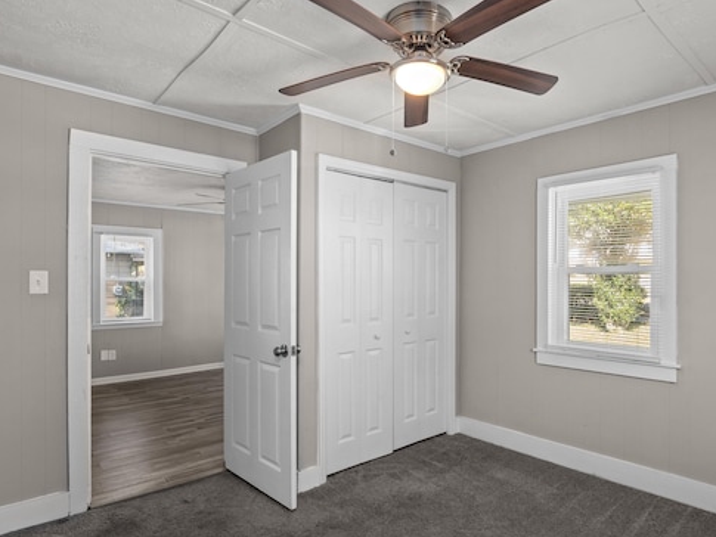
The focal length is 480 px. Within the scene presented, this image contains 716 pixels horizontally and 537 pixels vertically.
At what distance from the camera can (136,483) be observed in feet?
11.1

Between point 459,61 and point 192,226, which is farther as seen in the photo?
point 192,226

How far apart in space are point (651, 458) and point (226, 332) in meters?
3.04

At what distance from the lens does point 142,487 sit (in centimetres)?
330

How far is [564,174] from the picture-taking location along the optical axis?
136 inches

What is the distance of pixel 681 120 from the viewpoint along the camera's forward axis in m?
2.85

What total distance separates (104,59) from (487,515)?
3295 mm

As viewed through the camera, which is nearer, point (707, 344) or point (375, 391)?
point (707, 344)

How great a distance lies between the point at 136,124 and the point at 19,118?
0.60 m

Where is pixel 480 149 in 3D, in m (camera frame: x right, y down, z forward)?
(1.07, -1.03, 4.10)

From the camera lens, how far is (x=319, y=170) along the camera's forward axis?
3357mm

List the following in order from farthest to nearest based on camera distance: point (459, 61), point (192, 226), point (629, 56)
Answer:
point (192, 226), point (629, 56), point (459, 61)

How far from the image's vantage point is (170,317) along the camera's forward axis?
23.2 feet

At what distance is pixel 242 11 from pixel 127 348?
5729 millimetres

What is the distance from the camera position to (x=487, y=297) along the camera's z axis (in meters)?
4.03

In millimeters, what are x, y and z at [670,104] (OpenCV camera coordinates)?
(1991, -1046, 2894)

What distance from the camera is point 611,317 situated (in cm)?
324

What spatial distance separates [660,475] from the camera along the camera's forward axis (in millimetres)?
2873

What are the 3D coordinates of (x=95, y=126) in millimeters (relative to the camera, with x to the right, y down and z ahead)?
(-1592, -867, 3088)

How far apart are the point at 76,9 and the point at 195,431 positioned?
351 cm

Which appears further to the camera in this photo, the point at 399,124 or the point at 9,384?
the point at 399,124

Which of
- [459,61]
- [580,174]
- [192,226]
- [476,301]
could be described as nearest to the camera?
[459,61]

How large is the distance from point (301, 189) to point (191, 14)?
130 cm
